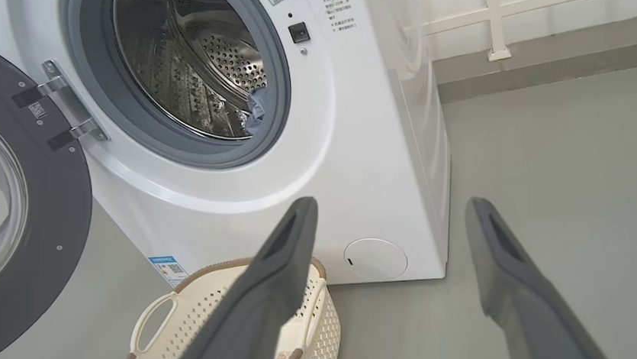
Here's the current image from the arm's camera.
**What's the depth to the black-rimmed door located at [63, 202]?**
0.586 m

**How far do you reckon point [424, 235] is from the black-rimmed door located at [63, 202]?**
0.513 m

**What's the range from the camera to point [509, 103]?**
1.009 m

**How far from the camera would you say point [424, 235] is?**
0.542 m

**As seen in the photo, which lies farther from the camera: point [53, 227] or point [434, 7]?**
point [434, 7]

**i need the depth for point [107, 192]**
0.689 m

